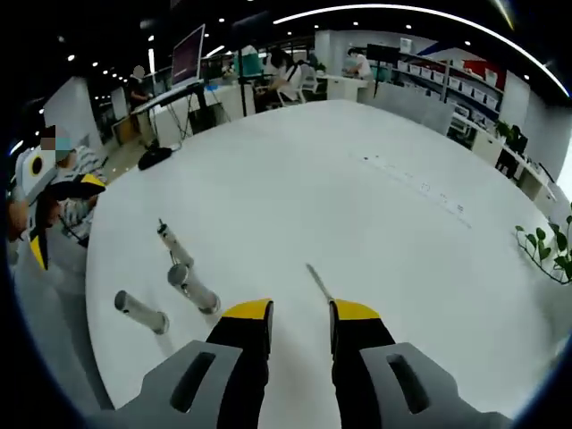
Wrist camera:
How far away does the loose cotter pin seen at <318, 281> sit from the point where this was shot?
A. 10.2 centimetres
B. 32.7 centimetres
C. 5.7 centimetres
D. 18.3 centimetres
D. 18.3 centimetres
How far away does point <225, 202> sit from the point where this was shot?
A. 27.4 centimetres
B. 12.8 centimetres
A. 27.4 centimetres
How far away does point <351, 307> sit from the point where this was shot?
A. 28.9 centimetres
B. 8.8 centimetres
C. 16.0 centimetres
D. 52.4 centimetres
B. 8.8 centimetres
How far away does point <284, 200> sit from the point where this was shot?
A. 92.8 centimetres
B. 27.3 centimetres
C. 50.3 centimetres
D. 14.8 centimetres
B. 27.3 centimetres
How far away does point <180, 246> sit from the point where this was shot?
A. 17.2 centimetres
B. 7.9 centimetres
A. 17.2 centimetres
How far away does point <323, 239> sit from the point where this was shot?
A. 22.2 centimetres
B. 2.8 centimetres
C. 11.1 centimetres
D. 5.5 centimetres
A. 22.2 centimetres
